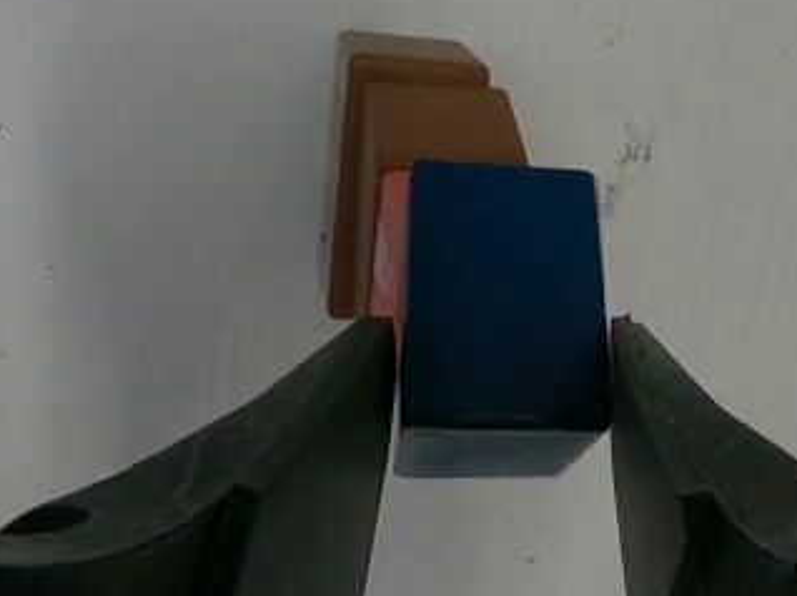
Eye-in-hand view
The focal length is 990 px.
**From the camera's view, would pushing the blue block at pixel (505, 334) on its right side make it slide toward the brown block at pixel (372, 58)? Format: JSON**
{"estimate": "yes"}

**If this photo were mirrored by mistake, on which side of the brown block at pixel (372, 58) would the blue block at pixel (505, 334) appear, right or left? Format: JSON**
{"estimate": "left"}

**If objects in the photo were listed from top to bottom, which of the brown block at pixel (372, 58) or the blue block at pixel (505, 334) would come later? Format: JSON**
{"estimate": "the blue block"}

